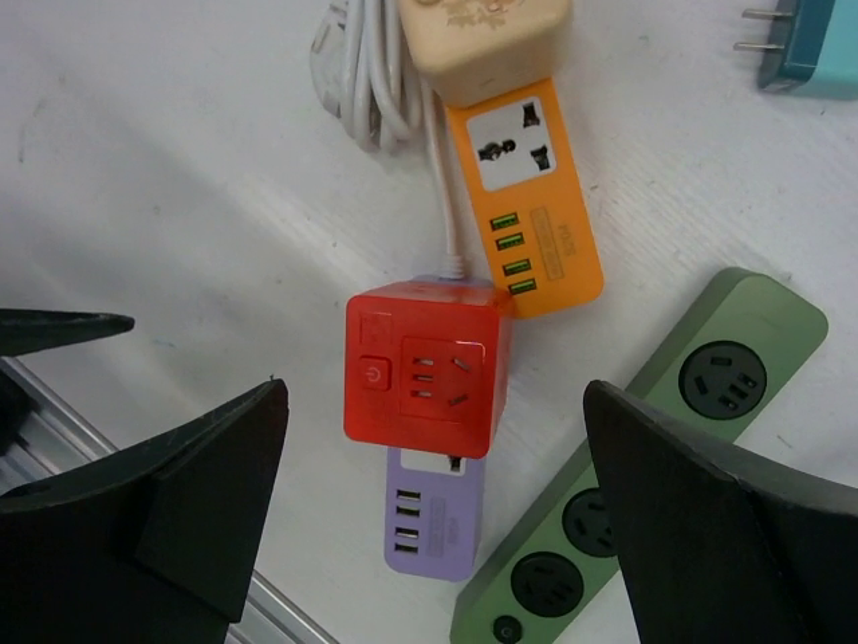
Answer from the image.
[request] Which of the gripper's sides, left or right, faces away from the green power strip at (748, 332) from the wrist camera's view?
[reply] left
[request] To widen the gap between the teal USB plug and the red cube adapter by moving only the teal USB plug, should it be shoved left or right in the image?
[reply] right
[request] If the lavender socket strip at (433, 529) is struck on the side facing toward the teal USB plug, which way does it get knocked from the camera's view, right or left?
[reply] left
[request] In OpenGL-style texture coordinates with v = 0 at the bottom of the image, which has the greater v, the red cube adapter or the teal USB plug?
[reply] the teal USB plug
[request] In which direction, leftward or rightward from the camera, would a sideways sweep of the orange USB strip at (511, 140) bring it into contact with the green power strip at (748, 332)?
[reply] rightward
